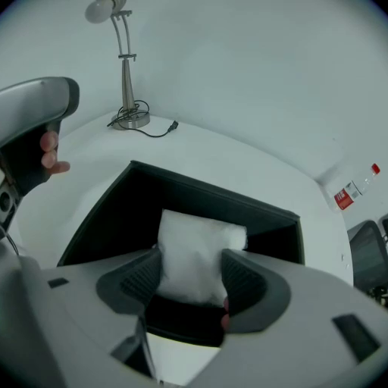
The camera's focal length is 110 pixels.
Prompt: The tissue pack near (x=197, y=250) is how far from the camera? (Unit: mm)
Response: 101 millimeters.

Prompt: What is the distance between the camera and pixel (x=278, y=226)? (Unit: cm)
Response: 11.0 centimeters.

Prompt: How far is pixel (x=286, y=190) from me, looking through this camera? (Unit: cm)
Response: 27.0 centimeters.

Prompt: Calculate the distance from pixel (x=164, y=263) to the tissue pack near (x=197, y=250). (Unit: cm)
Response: 3.4 centimeters.

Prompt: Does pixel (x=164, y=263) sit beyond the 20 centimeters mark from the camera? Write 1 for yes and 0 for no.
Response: 0

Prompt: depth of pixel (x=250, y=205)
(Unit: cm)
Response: 10.4 centimeters.

